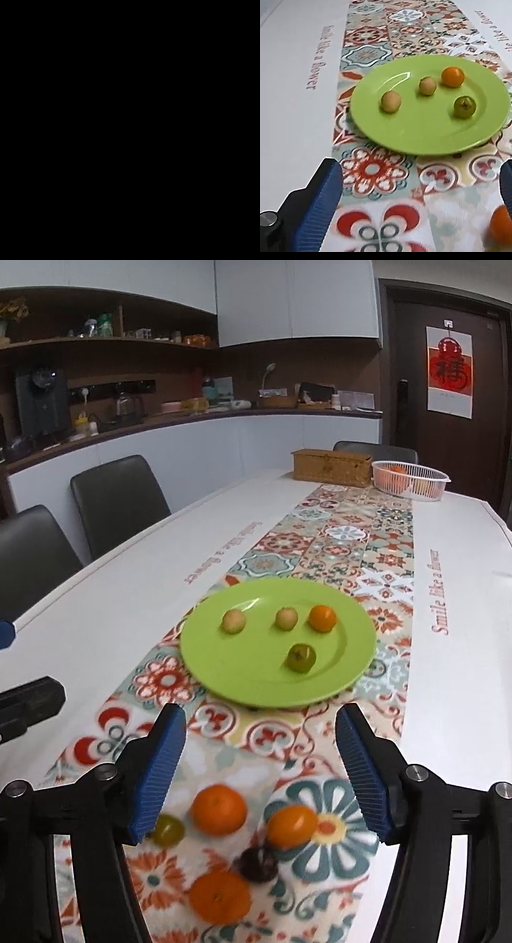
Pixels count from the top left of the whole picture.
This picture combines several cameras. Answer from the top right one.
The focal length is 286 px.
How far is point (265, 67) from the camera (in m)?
0.51
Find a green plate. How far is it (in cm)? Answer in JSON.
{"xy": [405, 134], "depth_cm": 34.4}
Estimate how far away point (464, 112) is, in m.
0.36
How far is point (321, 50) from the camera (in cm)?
55.3
